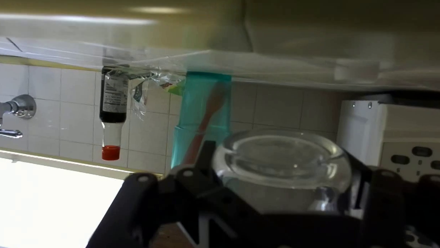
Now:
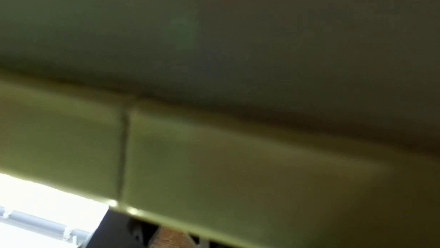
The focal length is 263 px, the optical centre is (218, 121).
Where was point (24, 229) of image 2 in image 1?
out of view
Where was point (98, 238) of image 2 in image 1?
on the gripper
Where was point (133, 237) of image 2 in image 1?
on the gripper
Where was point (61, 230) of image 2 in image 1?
out of view
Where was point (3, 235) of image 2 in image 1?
out of view
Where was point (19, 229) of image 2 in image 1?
out of view
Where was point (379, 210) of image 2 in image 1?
on the gripper
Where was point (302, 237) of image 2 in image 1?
on the gripper
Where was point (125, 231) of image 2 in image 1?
on the gripper
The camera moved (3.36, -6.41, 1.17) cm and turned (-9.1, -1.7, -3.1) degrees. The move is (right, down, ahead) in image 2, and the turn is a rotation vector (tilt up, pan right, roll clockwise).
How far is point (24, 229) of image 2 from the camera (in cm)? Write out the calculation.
In image 1: out of view, so can't triangulate
Estimated depth ≈ 93.0 cm
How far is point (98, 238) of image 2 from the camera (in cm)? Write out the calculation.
In image 1: it moves with the camera, so can't triangulate
Estimated depth ≈ 8.2 cm
